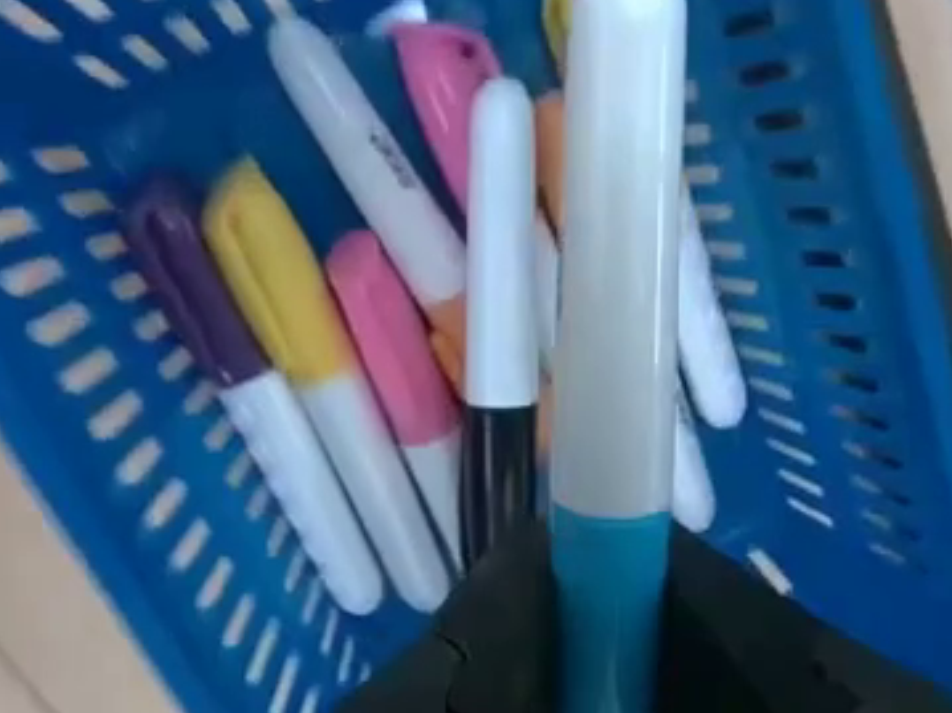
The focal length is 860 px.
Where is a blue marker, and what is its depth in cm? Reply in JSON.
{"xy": [611, 398], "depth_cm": 7.9}
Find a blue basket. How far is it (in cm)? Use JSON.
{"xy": [17, 59], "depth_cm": 10.5}
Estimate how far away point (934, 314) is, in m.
0.12
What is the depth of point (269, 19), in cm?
13.0
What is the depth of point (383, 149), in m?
0.14
